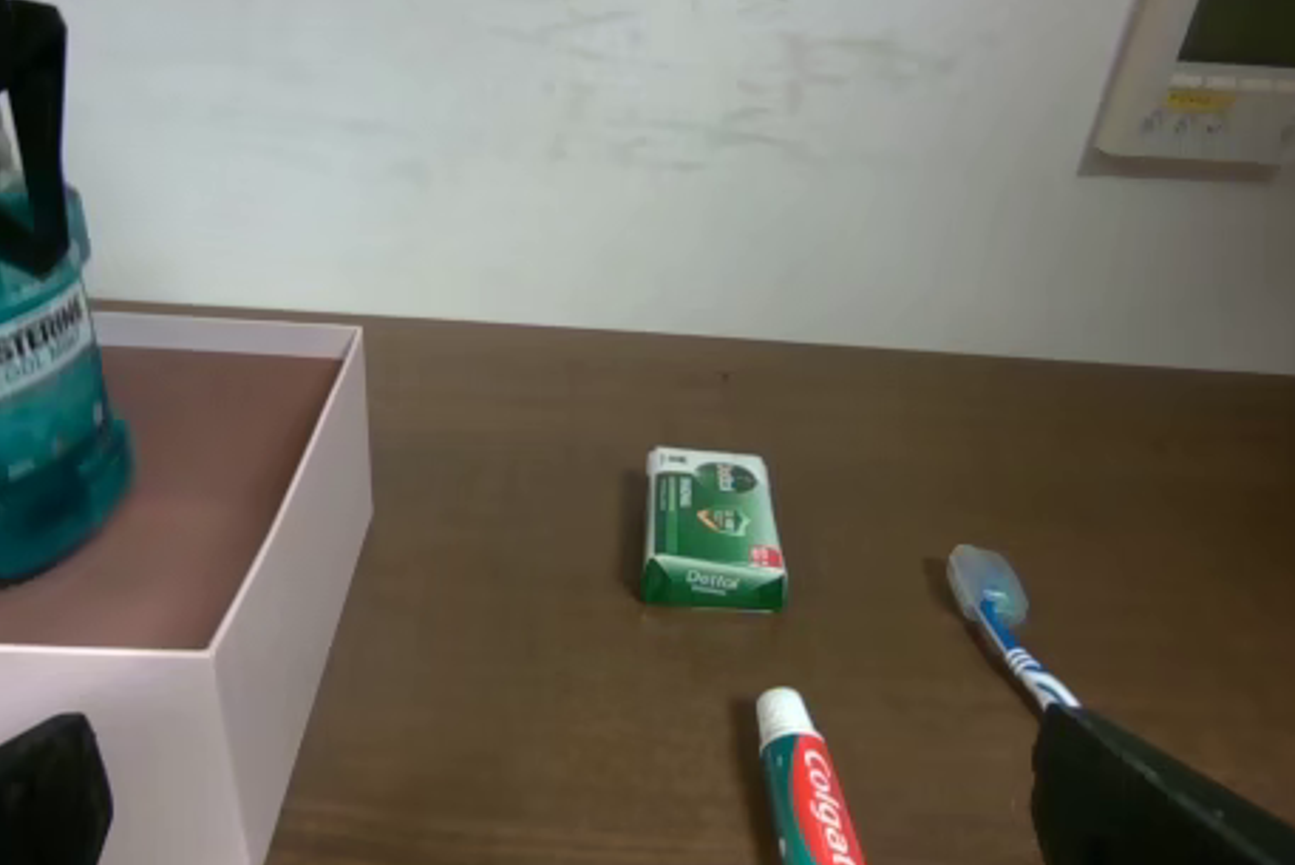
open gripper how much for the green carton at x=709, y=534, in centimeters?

5.3 cm

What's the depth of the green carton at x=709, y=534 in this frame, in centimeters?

37.9 cm

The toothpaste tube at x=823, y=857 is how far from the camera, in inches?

10.1 in

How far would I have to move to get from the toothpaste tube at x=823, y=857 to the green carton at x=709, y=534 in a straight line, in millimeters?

144 mm

